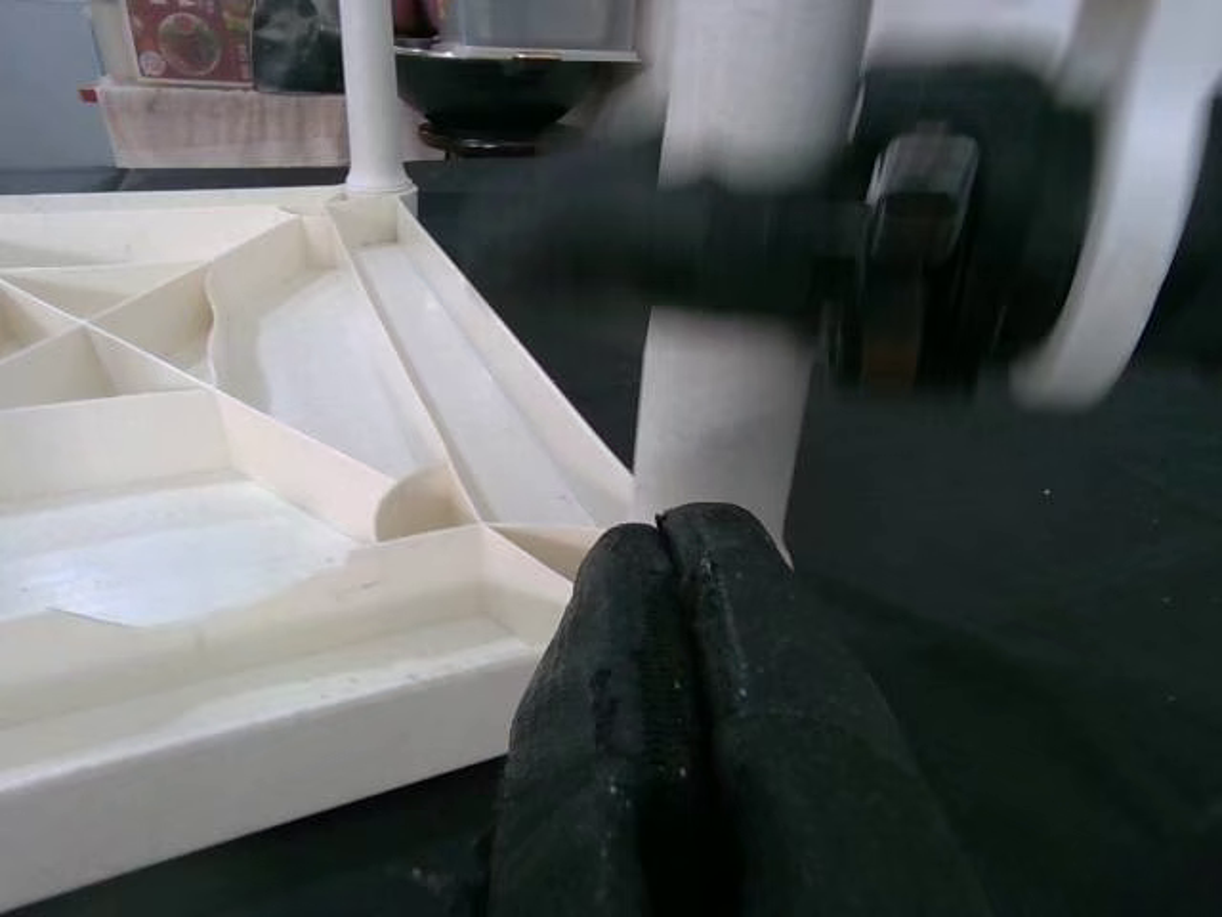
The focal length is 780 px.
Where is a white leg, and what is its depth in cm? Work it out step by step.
Location: (375, 113)
Edges: (345, 97), (397, 96)
Size in the image = √((397 - 345)² + (97 - 96)²) = 52 px
Real size ≈ 3.4 cm
Distance from the camera = focal length · real size / size in the image = 780 · 3.4 / 52 = 51.0 cm
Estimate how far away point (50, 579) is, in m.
0.22
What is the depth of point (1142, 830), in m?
0.19
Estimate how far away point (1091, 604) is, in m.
0.26
